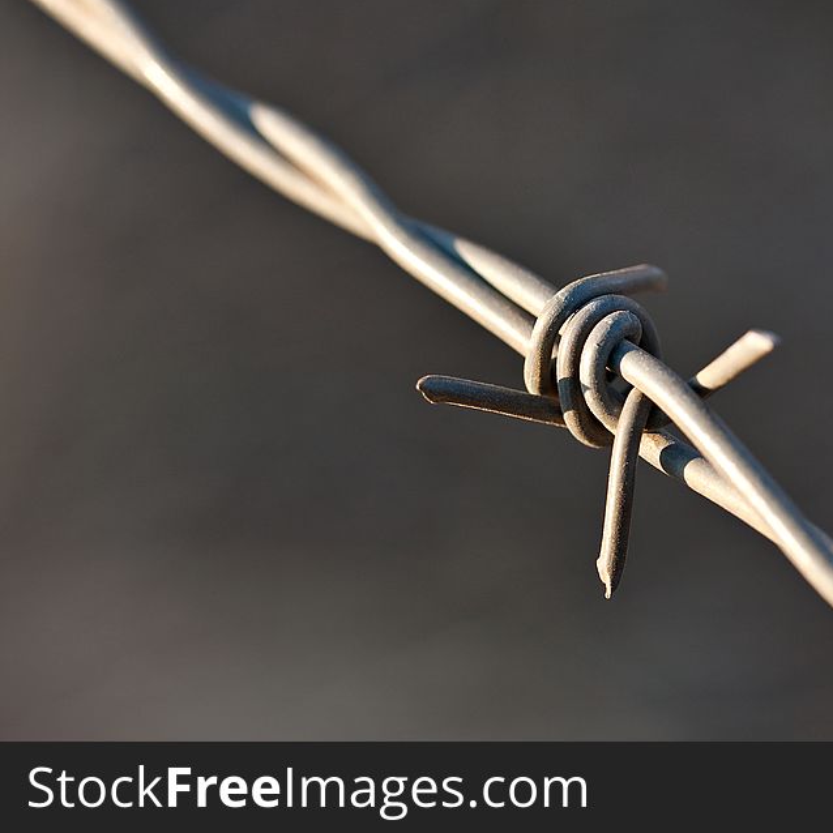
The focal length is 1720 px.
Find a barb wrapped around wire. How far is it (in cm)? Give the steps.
Location: (596, 387)
Opposite edges: (606, 596), (611, 272)
Size in pixels = sqrt((611 - 606)**2 + (596 - 272)**2) = 324 px
Physical size ~ 2.2 cm
Depth = focal length * physical size / size in pixels = 1720 * 2.2 / 324 = 11.7 cm
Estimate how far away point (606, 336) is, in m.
0.116
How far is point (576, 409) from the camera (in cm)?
11.8
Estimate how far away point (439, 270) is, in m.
0.126
